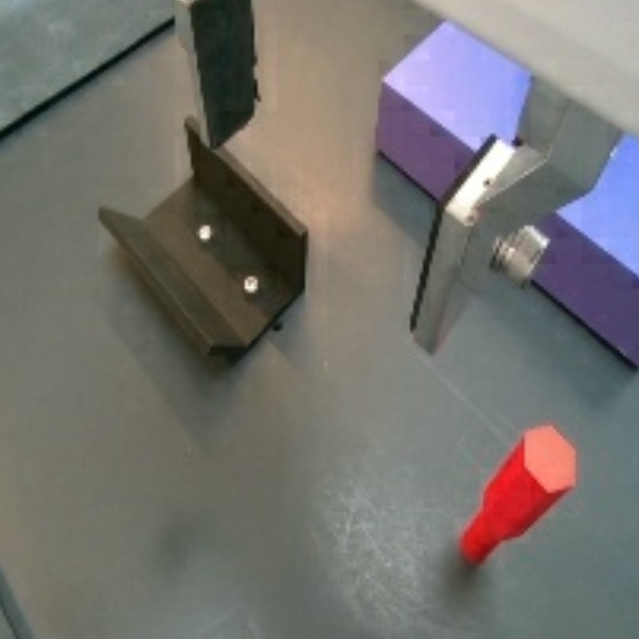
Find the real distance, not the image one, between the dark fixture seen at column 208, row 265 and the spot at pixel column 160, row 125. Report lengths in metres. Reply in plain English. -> Taking depth into account, the dark fixture seen at column 208, row 265 and the spot at pixel column 160, row 125 are 0.133 metres apart.
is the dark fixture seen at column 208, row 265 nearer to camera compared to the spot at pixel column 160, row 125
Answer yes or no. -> Yes.
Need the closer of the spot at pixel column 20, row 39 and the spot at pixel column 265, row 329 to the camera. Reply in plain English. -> Of the spot at pixel column 20, row 39 and the spot at pixel column 265, row 329, the one in front from the camera's view is the spot at pixel column 265, row 329.
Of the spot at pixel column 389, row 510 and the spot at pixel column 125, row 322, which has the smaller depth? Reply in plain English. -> Measured from the camera, the closer of the spot at pixel column 389, row 510 and the spot at pixel column 125, row 322 is the spot at pixel column 389, row 510.
